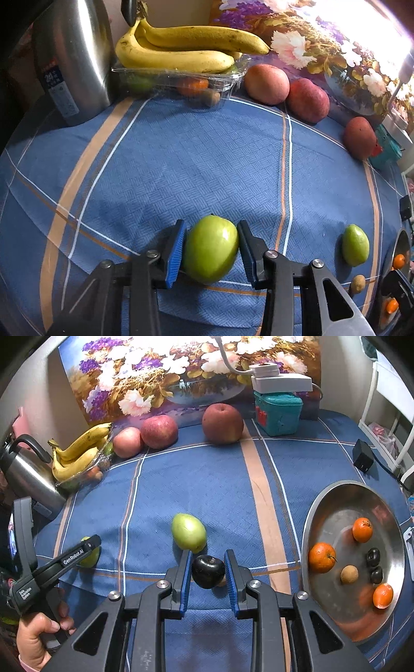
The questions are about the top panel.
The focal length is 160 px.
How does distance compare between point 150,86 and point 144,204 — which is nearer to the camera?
point 144,204

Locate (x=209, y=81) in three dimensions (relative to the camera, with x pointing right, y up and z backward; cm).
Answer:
(0.0, 11.7, -15.8)

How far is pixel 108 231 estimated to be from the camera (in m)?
0.12

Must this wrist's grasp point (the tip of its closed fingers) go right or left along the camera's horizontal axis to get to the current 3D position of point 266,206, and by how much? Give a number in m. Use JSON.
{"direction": "right", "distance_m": 0.055}

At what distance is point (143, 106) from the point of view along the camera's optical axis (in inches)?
7.31

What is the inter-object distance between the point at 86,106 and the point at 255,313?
0.31m

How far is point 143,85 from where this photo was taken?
0.574ft

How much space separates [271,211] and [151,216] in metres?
0.11

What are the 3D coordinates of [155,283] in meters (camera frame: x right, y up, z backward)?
(-0.026, -0.048, -0.062)

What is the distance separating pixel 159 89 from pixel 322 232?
0.27 m

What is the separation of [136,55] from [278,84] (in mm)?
196

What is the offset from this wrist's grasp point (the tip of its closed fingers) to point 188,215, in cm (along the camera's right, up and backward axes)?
(-1.8, 0.6, -0.3)

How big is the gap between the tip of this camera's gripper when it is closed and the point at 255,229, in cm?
4.3

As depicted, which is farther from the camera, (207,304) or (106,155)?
(106,155)

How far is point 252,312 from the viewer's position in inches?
3.98

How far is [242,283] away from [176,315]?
0.210ft

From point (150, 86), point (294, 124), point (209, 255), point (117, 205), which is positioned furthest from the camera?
point (294, 124)

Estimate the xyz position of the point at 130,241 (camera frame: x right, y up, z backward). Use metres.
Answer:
(-0.068, -0.051, -0.118)

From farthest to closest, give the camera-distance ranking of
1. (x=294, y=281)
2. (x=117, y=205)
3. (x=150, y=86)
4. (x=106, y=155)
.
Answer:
(x=150, y=86), (x=106, y=155), (x=117, y=205), (x=294, y=281)

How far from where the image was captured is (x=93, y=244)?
0.359 ft

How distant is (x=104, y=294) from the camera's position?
1.73 inches

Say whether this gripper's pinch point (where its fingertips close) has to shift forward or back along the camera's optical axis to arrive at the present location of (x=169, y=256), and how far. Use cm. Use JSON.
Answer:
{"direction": "back", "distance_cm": 5.6}

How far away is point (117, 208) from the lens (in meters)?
0.13

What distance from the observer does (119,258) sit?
0.11 metres

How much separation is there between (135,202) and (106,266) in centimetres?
7.7

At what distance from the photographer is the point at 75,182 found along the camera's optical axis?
130 mm

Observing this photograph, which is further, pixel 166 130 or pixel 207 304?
pixel 166 130
